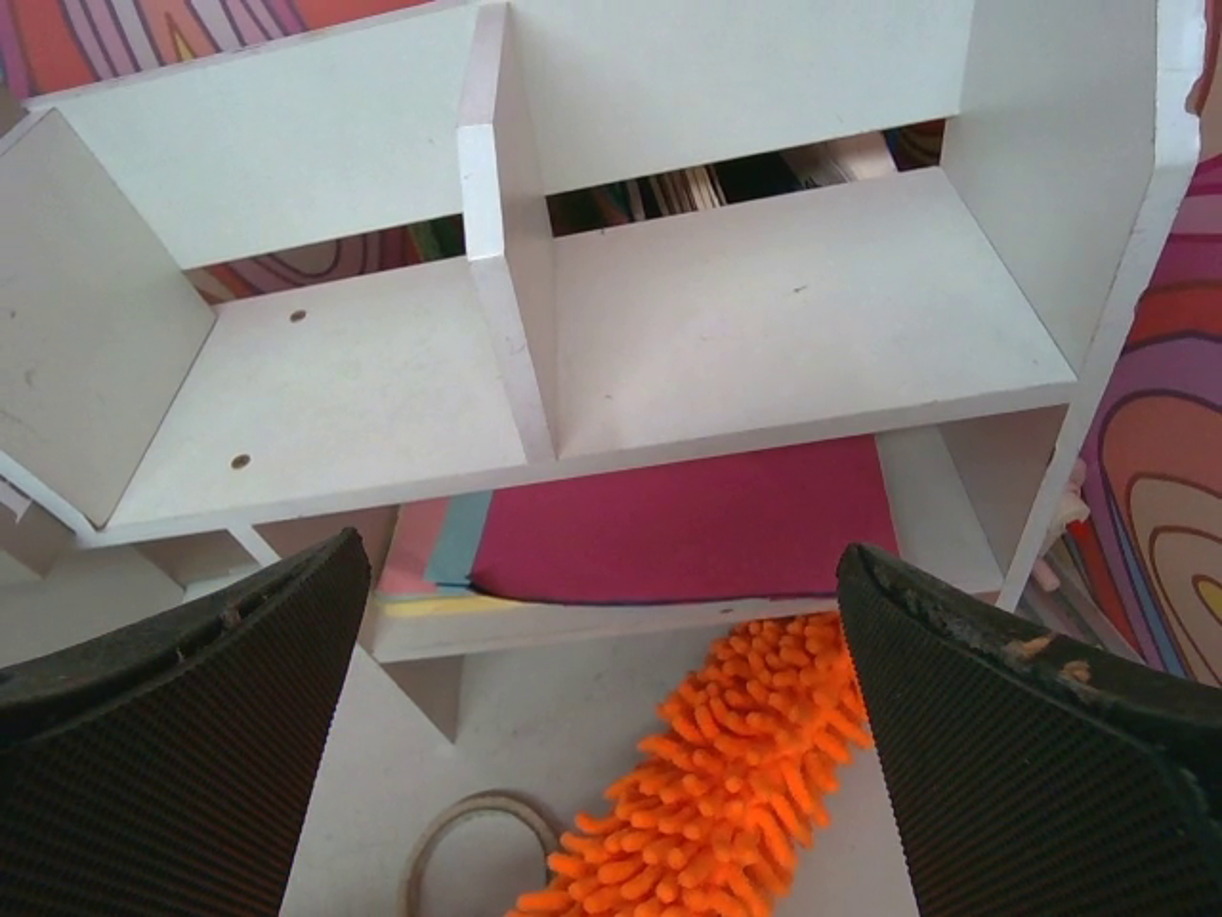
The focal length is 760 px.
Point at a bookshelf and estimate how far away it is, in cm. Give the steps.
Location: (930, 310)
Edge pixels: (39, 302), (1135, 302)
Apparent size = 1135 - 39 = 1096 px
Physical size ≈ 38.2 cm
Depth = focal length × physical size / apparent size = 760 × 38.2 / 1096 = 26.5 cm
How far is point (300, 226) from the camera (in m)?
0.349
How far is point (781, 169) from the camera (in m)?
0.395
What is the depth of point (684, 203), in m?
0.381
